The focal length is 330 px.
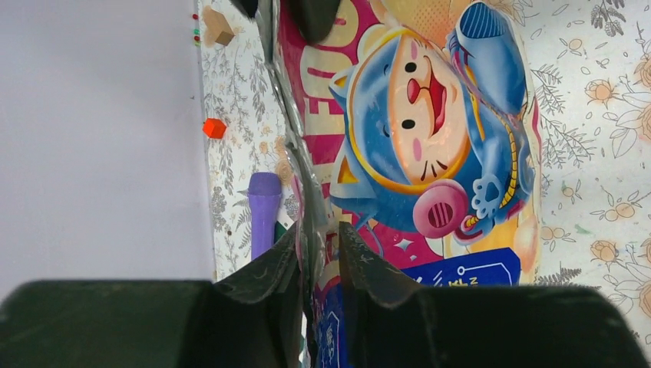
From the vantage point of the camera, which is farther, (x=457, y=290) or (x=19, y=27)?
(x=19, y=27)

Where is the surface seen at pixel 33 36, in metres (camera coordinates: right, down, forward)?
(-0.376, -0.194, 0.419)

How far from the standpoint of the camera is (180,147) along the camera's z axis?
22.89 inches

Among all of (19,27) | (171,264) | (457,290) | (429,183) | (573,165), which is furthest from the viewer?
(171,264)

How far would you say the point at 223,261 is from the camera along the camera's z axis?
584 mm

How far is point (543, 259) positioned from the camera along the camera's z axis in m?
0.314

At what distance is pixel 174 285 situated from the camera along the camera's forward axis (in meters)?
0.034

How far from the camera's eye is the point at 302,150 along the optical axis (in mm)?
110

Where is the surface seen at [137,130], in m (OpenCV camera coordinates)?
(-0.301, -0.090, 0.519)

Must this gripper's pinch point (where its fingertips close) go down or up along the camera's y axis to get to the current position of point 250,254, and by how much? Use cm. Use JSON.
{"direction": "down", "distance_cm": 9.2}

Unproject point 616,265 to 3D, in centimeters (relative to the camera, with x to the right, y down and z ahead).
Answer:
(25.2, 6.8, 28.4)

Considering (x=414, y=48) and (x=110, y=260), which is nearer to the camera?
(x=414, y=48)

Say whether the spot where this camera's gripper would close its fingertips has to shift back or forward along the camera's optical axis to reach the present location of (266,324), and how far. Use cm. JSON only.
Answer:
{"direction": "back", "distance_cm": 9.4}

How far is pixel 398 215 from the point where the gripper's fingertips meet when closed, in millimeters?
43

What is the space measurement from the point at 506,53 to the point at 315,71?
0.121 meters

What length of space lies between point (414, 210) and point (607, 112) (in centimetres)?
23.9

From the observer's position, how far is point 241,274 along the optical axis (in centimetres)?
8.5

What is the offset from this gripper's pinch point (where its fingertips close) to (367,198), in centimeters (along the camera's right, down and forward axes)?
(2.2, -1.3, 1.0)

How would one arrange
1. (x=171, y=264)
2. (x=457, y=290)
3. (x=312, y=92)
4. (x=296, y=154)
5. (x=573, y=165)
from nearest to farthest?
(x=457, y=290) < (x=296, y=154) < (x=312, y=92) < (x=573, y=165) < (x=171, y=264)

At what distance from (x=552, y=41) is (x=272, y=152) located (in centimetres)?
36.5

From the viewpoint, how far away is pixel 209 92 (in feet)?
1.912

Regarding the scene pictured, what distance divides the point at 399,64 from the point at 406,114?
2.4cm

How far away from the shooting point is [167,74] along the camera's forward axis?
0.570 metres

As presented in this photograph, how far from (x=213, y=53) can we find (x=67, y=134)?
258 mm

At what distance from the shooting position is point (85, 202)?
0.456 meters

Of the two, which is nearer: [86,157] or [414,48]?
[414,48]

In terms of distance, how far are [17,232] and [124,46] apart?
0.304 m
